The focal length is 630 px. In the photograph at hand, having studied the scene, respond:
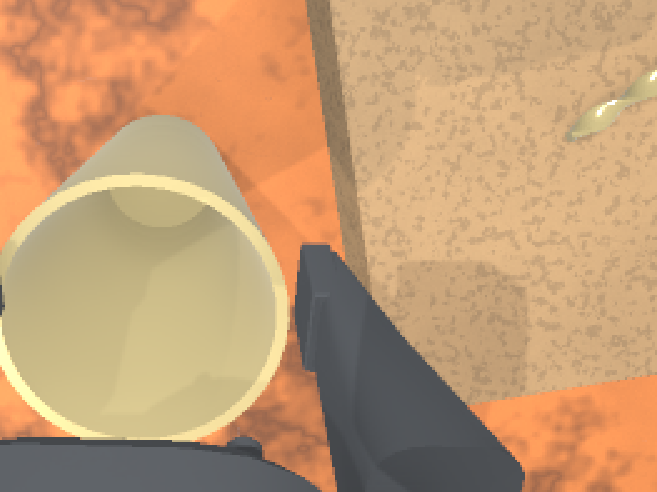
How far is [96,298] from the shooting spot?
0.656 ft

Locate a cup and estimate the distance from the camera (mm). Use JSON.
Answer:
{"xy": [143, 293], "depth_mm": 217}

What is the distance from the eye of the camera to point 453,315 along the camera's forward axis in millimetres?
250

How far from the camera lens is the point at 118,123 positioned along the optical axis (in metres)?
0.241

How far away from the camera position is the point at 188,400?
174 mm

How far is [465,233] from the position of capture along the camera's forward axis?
0.780 ft
